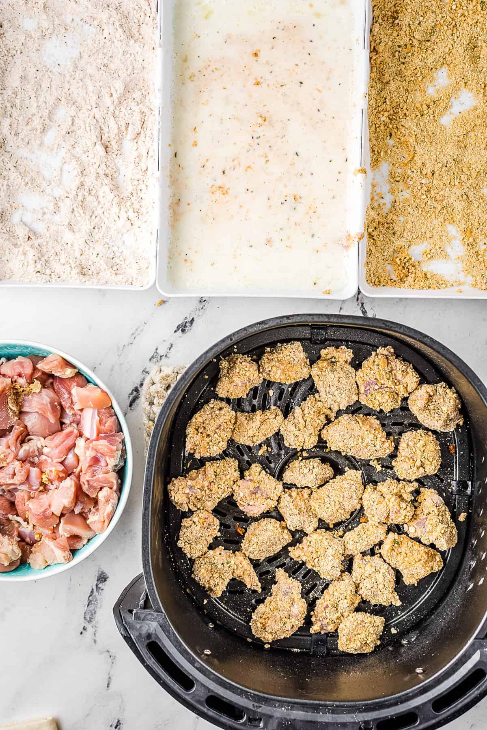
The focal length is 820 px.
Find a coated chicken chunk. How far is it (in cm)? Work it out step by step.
Position in the image: (279, 610)
Endpoints: (264, 641), (294, 580)
Size in pixels = √((294 - 264)² + (641 - 580)²) = 68 px
True size ≈ 4.3 cm
Depth = focal length × true size / size in pixels = 820 × 4.3 / 68 = 51.9 cm
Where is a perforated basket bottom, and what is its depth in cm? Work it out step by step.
Position in the image: (277, 463)
Endpoints: (309, 328), (324, 653)
Size in pixels = √((324 - 309)² + (653 - 328)²) = 325 px
True size ≈ 21.1 cm
Depth = focal length × true size / size in pixels = 820 × 21.1 / 325 = 53.2 cm
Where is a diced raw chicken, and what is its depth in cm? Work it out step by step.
Position in the image: (103, 509)
Endpoints: (95, 531), (111, 489)
Size in pixels = √((111 - 95)² + (531 - 489)²) = 45 px
True size ≈ 2.9 cm
Depth = focal length × true size / size in pixels = 820 × 2.9 / 45 = 52.8 cm
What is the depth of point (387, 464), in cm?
53.9
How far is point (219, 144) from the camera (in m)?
0.58
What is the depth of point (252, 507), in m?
0.53
